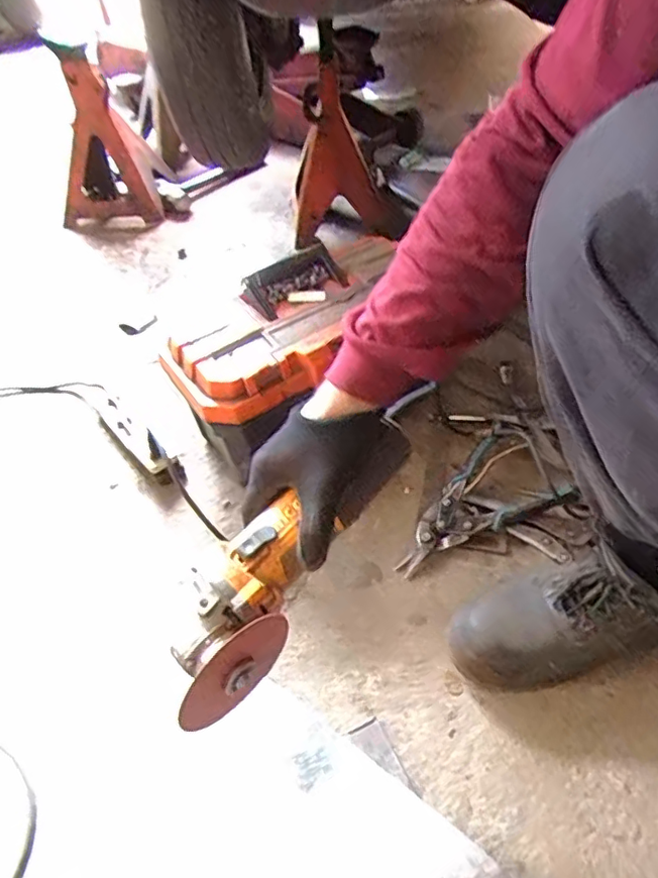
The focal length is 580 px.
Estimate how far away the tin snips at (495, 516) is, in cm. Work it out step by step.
Endpoints: (395, 571), (547, 431)
Real span ≈ 25.6 cm
Span in pixels = √((547 − 395)² + (571 − 431)²) = 207 px
Depth = focal length × real span ÷ span in pixels = 580 × 25.6 ÷ 207 = 71.7 cm
